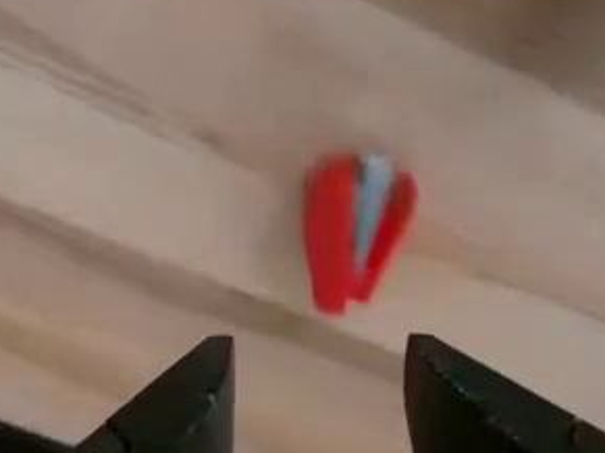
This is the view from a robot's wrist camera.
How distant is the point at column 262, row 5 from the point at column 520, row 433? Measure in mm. 118 mm
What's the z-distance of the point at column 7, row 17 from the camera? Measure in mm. 162 mm
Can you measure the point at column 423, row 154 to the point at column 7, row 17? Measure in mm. 110 mm
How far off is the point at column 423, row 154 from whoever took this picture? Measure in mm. 179 mm
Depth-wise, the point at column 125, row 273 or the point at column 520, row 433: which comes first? the point at column 520, row 433
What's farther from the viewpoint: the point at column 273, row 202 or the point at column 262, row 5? the point at column 273, row 202
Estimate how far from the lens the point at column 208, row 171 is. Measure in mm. 183 mm
